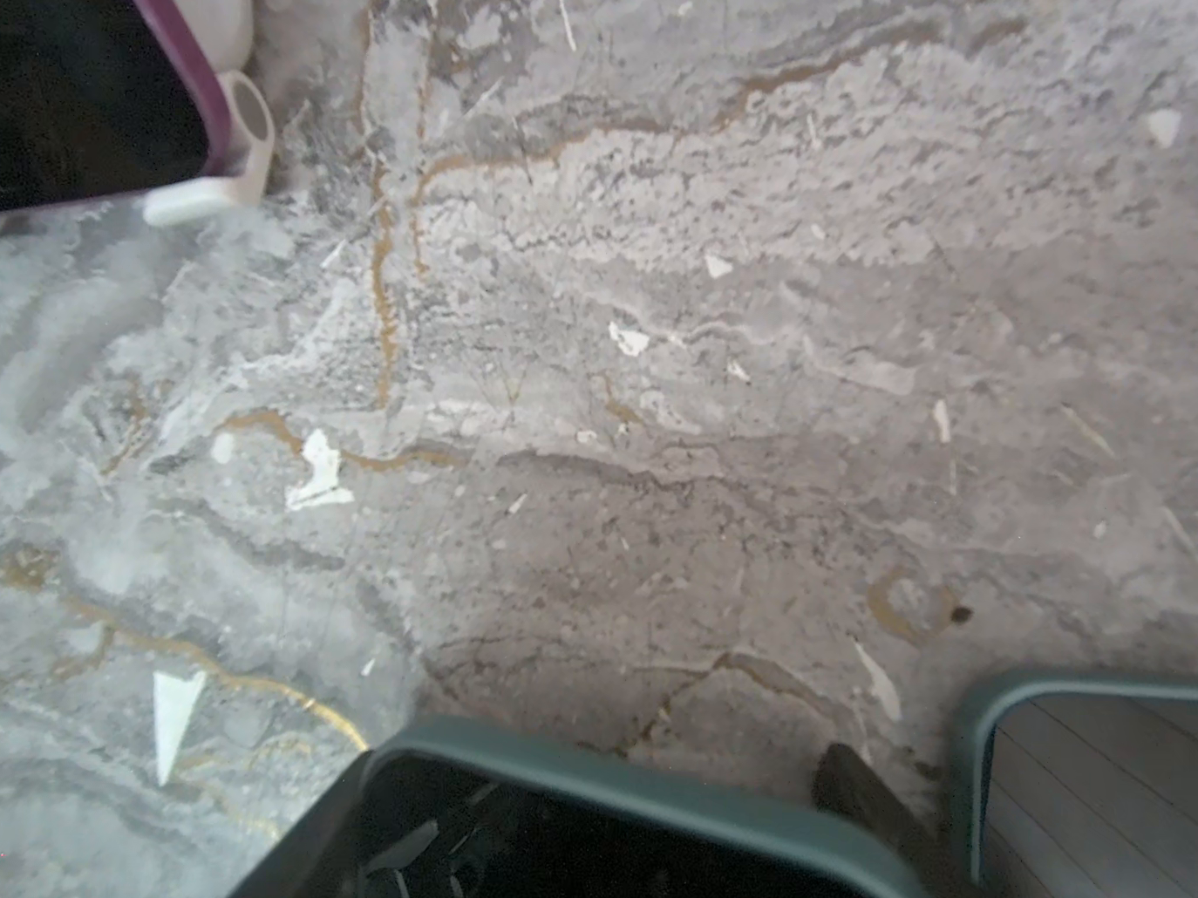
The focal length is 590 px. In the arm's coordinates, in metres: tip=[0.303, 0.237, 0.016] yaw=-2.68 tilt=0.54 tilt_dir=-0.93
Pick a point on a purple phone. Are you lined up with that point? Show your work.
Purple phone: at (11, 80)
Going straight down, the gripper lands at: (598, 763)
Offset right in the image ≈ -0.079 m
Offset up in the image ≈ 0.099 m
Image right, in the arm's axes = (cos(yaw), sin(yaw)) = (cos(-2.68), sin(-2.68)) = (-0.895, -0.445)
Image up, in the arm's axes = (-sin(yaw), cos(yaw)) = (0.445, -0.895)
Move = offset right × image right + offset up × image up = -0.079 × (-0.895, -0.445) + 0.099 × (0.445, -0.895) = (0.115, -0.053) m
Target = tip + move = (0.303, 0.237) + (0.115, -0.053) = (0.418, 0.184) m
Distance to move = √(0.115² + (-0.053)²) = 0.127 m
Lined up (within 0.02 m)? 0.127 ≥ 0.02, so no
